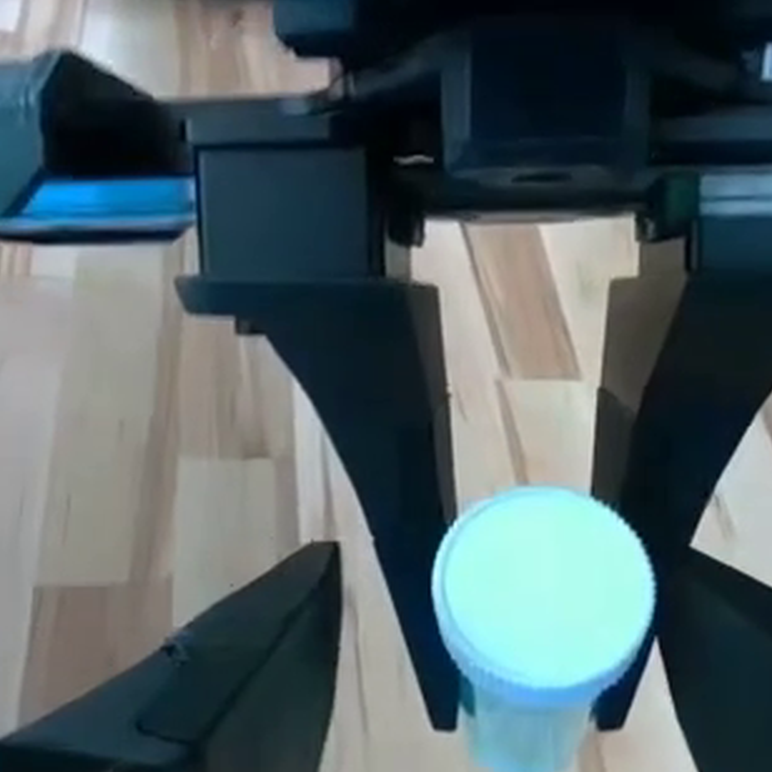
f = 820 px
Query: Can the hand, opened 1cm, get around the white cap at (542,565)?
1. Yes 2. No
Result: 2
